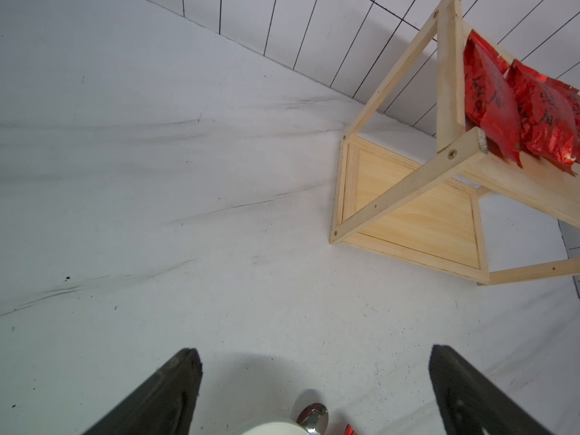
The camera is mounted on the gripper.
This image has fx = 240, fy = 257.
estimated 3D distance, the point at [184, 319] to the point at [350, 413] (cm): 21.9
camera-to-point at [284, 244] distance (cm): 32.7
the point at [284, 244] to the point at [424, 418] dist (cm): 28.5
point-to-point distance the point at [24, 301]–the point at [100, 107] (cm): 20.7
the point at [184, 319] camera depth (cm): 26.8
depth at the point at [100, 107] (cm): 31.2
